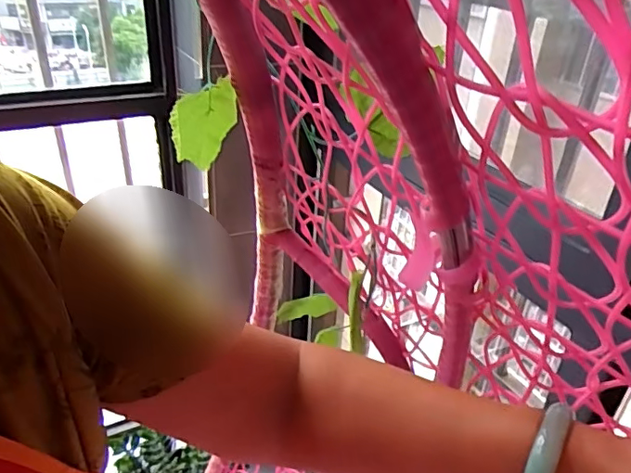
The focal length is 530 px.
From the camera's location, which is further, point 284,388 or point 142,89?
point 142,89

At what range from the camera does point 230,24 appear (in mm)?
319

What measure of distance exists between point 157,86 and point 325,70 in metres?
0.74

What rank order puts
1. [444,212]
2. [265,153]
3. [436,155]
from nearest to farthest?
[436,155] < [444,212] < [265,153]

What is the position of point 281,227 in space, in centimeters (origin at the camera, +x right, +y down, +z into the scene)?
(-3.3, -0.9, 51.6)

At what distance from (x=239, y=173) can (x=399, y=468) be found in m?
0.68

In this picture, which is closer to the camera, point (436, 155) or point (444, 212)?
point (436, 155)

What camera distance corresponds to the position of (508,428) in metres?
0.30

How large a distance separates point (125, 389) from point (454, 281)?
187 millimetres

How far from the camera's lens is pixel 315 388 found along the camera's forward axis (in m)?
0.33

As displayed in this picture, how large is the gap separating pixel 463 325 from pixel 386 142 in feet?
0.46

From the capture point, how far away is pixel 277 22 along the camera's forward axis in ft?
1.03

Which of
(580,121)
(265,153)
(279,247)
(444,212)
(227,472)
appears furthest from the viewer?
(227,472)

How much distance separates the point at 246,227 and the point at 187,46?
33.1 cm

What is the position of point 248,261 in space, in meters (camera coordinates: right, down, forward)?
(-0.132, 0.048, 1.039)

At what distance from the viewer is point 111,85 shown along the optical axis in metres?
0.94

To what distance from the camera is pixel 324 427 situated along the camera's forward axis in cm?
32.2

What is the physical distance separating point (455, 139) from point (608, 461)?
0.18 metres

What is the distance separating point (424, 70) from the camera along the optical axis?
0.19 metres

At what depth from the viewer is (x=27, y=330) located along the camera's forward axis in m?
0.21

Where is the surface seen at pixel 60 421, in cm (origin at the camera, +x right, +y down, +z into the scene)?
(-12.0, 8.8, 25.1)

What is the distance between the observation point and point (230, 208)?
3.209ft
